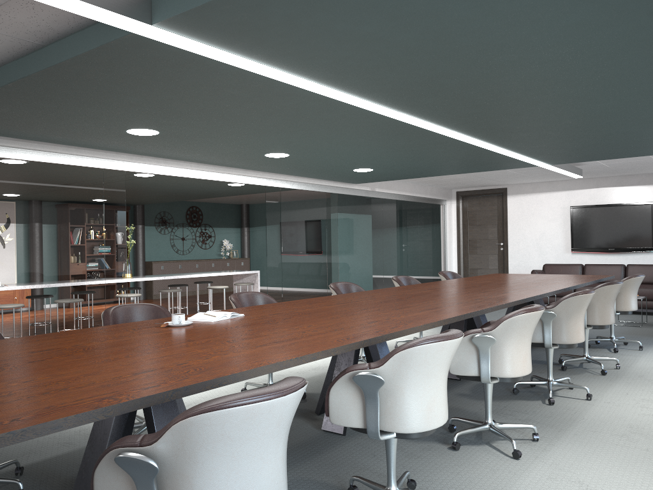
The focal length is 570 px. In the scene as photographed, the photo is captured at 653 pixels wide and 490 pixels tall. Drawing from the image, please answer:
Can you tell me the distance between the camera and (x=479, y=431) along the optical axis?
307 cm

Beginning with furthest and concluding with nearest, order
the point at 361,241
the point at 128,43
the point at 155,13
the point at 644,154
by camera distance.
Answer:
the point at 361,241, the point at 644,154, the point at 128,43, the point at 155,13

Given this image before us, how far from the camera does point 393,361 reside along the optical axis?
2056mm

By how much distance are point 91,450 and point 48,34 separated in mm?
2052

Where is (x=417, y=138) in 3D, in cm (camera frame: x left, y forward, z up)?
(-80, 499, 94)

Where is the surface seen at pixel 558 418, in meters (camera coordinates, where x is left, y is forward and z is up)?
(-1.45, 3.52, -1.08)

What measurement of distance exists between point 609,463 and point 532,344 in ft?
4.16

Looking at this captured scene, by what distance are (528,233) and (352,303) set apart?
765 cm

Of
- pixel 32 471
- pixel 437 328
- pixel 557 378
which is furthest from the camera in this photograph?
pixel 437 328

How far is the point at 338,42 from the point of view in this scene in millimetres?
2604

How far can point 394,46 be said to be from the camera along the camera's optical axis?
2677mm

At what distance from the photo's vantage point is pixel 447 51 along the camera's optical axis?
2.76 m

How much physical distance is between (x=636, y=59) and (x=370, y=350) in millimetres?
2144

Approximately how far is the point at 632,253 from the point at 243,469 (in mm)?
9746

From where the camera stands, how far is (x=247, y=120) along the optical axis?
4169mm

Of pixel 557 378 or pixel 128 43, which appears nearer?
pixel 128 43

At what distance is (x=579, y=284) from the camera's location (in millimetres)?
5132

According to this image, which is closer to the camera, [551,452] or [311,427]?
[551,452]

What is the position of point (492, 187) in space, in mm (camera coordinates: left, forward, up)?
(-3215, 10944, 1117)

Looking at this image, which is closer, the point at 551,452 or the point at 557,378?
the point at 551,452

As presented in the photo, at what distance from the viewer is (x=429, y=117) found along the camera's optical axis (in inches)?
164

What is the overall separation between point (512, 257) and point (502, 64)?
827 cm

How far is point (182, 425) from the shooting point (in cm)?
126
